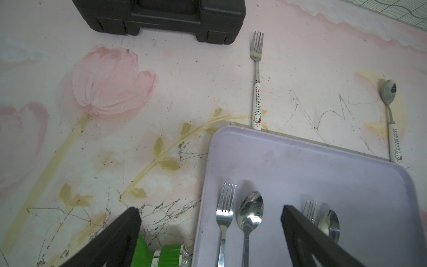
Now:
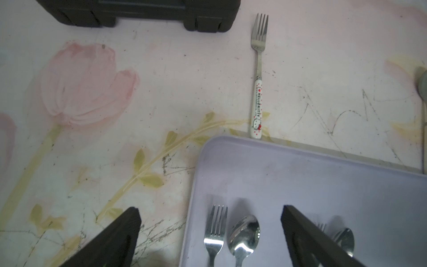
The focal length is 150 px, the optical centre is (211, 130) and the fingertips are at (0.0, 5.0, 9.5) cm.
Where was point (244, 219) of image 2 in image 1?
[251, 195]
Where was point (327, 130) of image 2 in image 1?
[313, 126]
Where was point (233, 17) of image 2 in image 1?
[236, 33]
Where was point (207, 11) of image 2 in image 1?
[217, 26]
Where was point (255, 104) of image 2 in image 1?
[256, 102]
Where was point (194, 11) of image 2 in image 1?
[206, 26]
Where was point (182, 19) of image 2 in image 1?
[195, 32]
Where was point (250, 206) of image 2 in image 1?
[254, 187]
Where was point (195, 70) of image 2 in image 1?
[205, 73]
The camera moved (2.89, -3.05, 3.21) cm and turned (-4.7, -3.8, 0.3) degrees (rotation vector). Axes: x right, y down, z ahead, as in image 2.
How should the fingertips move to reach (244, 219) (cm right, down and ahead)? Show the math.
In image 1: (251, 195)
Lens distortion: small
Corrected for the turn = (251, 195) rotated by (4.7, 3.8, -0.3) degrees = (261, 182)
Shift in y = 182 - 219 = -37 px
Pixels from centre = 182 - 130 = 52 px
Depth = (focal length * move down - pixels from centre * move ahead) / shift = (150 * (-3.05) - 52 * 3.21) / (-37) = (-457.5 - 166.92) / (-37) = -624.42 / (-37) = 16.9 cm
Right of the camera: about 3.8 cm
Down from the camera: about 9.4 cm
From the fingertips = (right, down, depth) - fingertips = (3.8, 9.4, 16.9) - (0.0, 5.0, 9.5) = (3.8, 4.4, 7.4) cm
Is that point where the fingertips would close? no
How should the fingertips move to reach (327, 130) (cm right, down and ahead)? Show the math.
In image 1: (313, 126)
Lens distortion: small
Corrected for the turn = (313, 126) rotated by (4.7, 3.8, -0.3) degrees = (329, 113)
Shift in y = 113 - 130 = -17 px
Pixels from centre = 113 - 130 = -17 px
Depth = (focal length * move down - pixels from centre * move ahead) / shift = (150 * (-3.05) - (-17) * 3.21) / (-17) = (-457.5 - (-54.57)) / (-17) = -402.93 / (-17) = 23.7 cm
Right of the camera = (x - centre x) * depth / focal length = (327 - 211) * 23.7 / 150 = 18.3 cm
Down from the camera = (y - centre y) * depth / focal length = (130 - 130) * 23.7 / 150 = 0.0 cm
From the fingertips = (right, down, depth) - fingertips = (18.3, 0.0, 23.7) - (0.0, 5.0, 9.5) = (18.3, -5.0, 14.2) cm
Is that point where the fingertips would close? no
